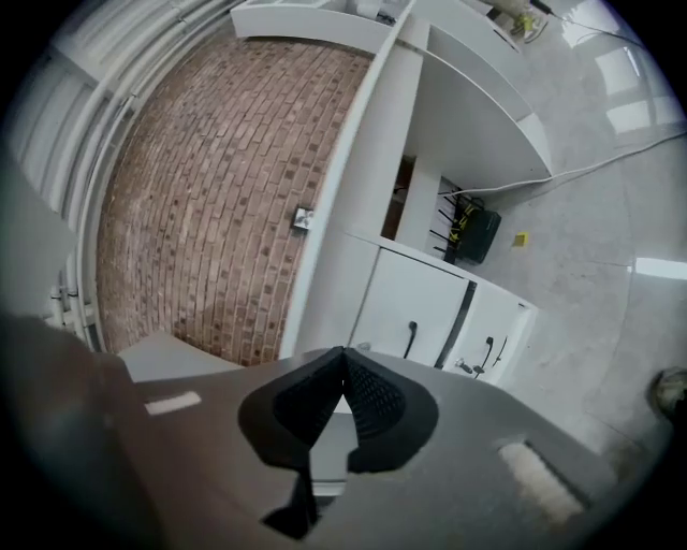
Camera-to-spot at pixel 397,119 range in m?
Approximately 0.204 m
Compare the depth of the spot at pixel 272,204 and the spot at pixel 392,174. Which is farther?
The spot at pixel 272,204
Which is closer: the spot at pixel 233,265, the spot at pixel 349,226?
The spot at pixel 349,226
